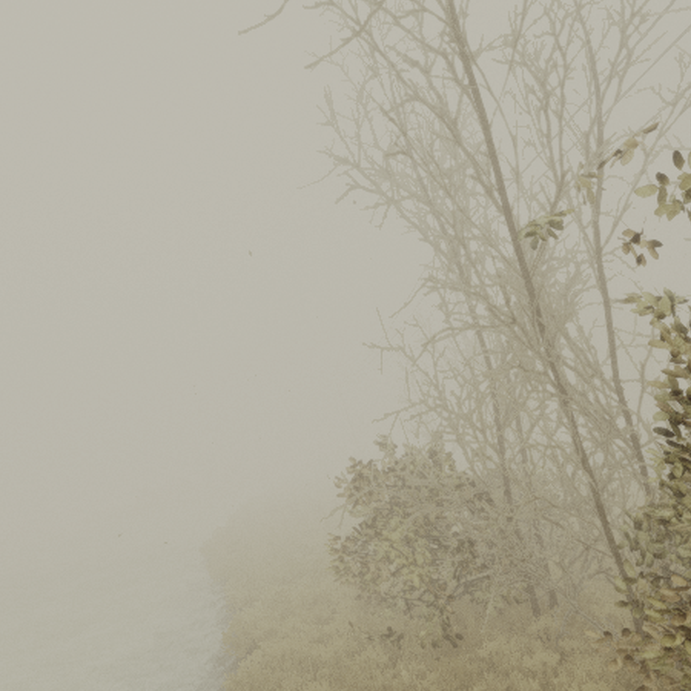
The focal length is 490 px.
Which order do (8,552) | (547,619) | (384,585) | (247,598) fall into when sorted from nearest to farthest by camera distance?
1. (547,619)
2. (384,585)
3. (247,598)
4. (8,552)

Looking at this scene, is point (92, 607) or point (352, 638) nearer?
point (352, 638)

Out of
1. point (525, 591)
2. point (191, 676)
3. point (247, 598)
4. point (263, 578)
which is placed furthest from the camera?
point (263, 578)

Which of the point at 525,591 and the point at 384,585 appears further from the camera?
the point at 384,585

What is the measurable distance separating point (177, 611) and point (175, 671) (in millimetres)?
4854

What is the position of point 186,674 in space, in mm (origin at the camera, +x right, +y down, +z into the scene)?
(-3188, 6686, 9414)

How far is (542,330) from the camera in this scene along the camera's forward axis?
18.9 ft

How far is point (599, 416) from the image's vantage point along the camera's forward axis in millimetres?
6074

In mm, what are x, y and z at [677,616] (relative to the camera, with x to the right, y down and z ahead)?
(2640, 2157, 3535)

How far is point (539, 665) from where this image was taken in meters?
6.16

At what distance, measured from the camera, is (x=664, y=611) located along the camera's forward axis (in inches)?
142

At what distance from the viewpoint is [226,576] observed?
1571cm

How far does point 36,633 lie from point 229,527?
1182 cm

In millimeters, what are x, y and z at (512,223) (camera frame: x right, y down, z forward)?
(1891, -1327, 5604)

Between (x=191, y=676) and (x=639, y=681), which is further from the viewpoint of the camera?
(x=191, y=676)

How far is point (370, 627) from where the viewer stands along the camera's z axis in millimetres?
8624

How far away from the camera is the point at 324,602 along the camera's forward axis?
1112 centimetres

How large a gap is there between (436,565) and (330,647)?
90.0 inches
